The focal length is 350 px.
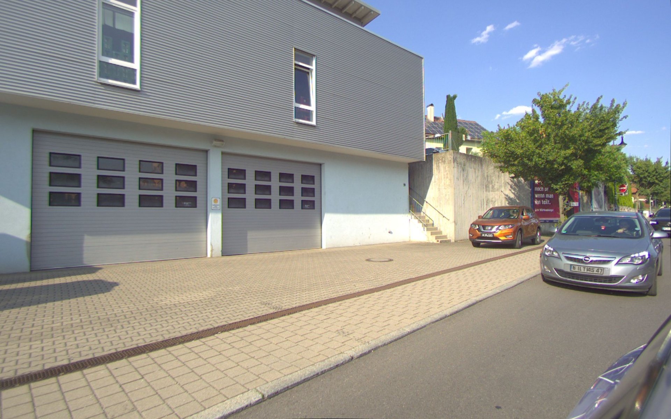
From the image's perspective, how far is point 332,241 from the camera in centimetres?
1472

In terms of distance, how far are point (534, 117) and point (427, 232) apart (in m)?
7.38

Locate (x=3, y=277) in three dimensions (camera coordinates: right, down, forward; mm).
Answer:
(-7442, 1565, 7890)

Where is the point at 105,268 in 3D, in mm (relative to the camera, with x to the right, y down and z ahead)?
(-5918, 1587, 9093)

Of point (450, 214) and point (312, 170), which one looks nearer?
point (312, 170)

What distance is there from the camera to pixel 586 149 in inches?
603

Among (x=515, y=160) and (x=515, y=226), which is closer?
(x=515, y=226)

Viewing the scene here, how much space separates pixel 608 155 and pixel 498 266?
16.2 m

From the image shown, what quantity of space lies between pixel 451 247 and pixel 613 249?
7692mm

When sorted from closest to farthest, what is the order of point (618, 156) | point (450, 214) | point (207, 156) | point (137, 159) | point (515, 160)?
point (137, 159) < point (207, 156) < point (515, 160) < point (450, 214) < point (618, 156)

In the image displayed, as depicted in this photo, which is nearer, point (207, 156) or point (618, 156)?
point (207, 156)

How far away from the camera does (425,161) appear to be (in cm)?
1856

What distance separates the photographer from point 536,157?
14790 millimetres

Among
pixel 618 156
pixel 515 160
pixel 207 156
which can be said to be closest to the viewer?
pixel 207 156

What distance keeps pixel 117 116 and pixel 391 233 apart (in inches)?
481

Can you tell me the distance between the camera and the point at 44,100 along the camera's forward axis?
8.27 metres

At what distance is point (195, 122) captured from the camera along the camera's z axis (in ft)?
33.7

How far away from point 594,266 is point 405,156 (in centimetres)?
1090

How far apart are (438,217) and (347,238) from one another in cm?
553

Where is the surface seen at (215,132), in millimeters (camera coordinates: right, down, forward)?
(-3846, -2338, 11571)

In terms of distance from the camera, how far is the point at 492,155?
1754cm

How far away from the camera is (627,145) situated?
24.7 m

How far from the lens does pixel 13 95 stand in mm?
8009
